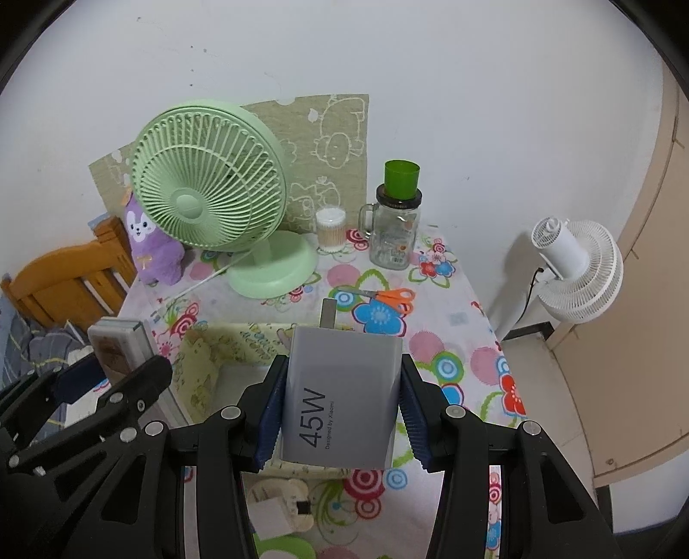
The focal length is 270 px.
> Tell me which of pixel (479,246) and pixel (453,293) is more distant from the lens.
pixel (479,246)
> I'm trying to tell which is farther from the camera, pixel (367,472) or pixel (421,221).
pixel (421,221)
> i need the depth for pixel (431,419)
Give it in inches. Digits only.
2.8
